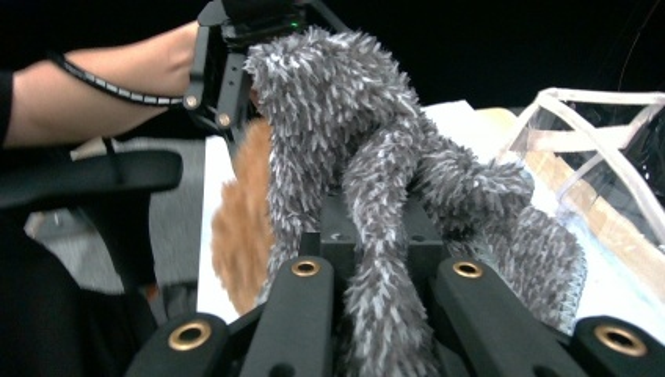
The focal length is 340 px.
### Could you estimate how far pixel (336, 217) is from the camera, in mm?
~88 millimeters

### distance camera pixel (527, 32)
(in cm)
~128.0 centimeters

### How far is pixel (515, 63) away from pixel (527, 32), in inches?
~4.8 inches

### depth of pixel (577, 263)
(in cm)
~9.9 centimeters

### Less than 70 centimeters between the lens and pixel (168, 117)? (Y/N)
N

